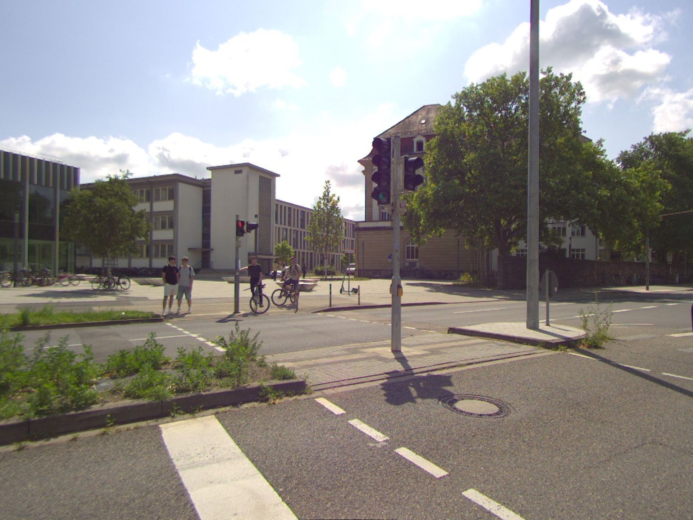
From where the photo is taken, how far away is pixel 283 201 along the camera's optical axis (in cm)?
7758

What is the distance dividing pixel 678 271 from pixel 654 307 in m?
9.94

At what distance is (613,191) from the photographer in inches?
1090

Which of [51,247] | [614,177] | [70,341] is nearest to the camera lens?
[70,341]

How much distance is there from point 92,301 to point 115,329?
7222mm

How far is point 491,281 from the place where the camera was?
32.2 meters

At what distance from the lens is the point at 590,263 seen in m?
37.5

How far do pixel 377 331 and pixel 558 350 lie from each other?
11.9 ft

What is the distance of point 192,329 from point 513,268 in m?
26.2

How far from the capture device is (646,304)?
53.9 feet

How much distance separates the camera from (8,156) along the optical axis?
35.0m

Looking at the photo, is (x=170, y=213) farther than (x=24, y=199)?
Yes

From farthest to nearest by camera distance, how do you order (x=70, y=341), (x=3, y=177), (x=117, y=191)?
(x=3, y=177)
(x=117, y=191)
(x=70, y=341)

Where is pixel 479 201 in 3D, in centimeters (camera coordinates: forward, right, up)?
(2991, 936, 396)

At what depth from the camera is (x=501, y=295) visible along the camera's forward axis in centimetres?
2300

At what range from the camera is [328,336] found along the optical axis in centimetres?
872

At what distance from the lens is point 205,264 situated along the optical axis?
5250cm

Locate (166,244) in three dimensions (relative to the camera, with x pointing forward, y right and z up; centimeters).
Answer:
(5311, -2232, 182)

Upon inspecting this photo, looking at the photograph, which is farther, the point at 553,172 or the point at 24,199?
the point at 24,199

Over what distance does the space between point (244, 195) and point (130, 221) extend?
1113 inches

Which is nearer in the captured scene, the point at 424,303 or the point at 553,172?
the point at 424,303

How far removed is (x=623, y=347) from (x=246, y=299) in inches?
539

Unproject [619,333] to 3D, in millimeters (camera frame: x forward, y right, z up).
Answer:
(8665, 5595, -1446)
